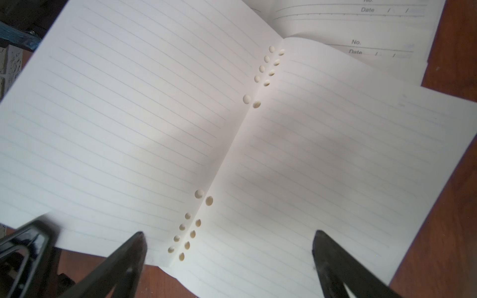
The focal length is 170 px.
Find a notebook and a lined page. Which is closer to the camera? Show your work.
Notebook: at (212, 134), depth ≈ 16.0 cm
Lined page: at (350, 145), depth ≈ 13.9 cm
Compare the depths: 13.9 < 16.0
Answer: lined page
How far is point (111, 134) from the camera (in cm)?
13.6
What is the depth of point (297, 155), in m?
0.153
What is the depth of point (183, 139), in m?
0.151
